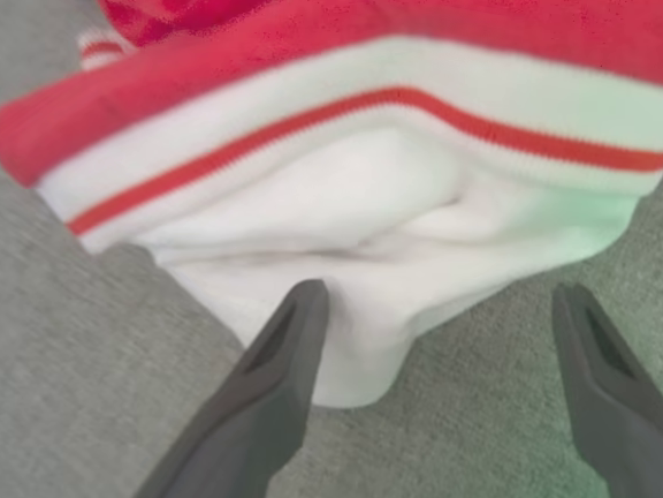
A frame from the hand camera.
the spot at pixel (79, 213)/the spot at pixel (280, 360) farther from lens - The spot at pixel (79, 213).
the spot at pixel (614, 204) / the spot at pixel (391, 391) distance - 60 mm.
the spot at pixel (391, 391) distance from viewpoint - 122 mm.
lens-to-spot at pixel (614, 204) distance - 87 mm.
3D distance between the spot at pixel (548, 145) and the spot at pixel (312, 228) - 42 mm.
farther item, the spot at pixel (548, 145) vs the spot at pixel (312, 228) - The spot at pixel (312, 228).
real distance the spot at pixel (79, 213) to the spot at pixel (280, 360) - 48 mm.
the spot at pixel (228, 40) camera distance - 91 mm.
